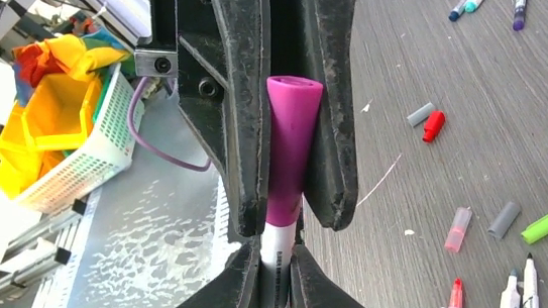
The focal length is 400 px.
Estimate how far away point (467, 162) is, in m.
0.380
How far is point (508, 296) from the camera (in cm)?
29.8
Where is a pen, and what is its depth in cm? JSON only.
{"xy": [532, 303], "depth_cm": 28.7}
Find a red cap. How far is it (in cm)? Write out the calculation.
Position in the image: (435, 121)
Opposite edges: (424, 141), (441, 111)
Apparent span = √((441 - 424)² + (141 - 111)²) = 34 px
Real span ≈ 3.6 cm
Depth = focal length · real span / apparent span = 400 · 3.6 / 34 = 42.4 cm
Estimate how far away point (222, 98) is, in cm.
13.9
